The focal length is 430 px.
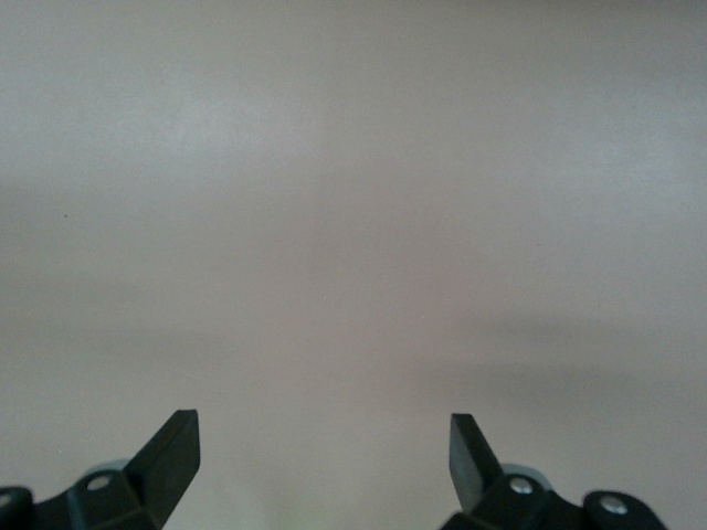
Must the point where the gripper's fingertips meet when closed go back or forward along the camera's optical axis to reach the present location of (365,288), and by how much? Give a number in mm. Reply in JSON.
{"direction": "forward", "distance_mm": 407}

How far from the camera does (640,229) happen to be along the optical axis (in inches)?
21.26

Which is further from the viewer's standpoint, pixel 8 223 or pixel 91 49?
pixel 8 223

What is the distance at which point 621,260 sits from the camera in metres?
0.55

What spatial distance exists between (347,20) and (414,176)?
208mm

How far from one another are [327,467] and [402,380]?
6.76 inches

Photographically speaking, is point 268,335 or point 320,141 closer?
point 320,141

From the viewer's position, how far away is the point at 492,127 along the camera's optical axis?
1.745 feet

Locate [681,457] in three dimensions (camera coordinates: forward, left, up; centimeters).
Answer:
(57.9, -44.4, -26.1)

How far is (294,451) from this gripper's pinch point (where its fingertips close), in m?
0.50

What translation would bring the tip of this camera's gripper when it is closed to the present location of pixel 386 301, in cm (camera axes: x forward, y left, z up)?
(40.8, -5.0, 1.3)

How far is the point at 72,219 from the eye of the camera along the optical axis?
1.900 ft

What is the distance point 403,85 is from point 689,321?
1.578 ft

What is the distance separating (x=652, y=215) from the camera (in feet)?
1.76

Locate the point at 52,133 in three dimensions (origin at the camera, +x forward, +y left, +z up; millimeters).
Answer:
(564, 405, 178)

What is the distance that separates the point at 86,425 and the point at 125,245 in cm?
27.9

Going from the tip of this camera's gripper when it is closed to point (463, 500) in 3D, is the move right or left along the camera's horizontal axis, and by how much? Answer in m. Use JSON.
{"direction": "right", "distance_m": 0.044}

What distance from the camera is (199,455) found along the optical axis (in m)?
0.16

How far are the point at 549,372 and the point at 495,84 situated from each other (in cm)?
38.2

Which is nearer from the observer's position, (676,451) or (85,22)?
(85,22)

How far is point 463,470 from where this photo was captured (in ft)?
0.43

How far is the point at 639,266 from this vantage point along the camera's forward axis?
1.793 ft

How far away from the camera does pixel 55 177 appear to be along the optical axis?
1.877ft

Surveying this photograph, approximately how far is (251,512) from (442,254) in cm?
47.3

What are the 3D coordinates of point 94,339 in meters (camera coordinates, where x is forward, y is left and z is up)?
(0.603, 0.373, -0.104)
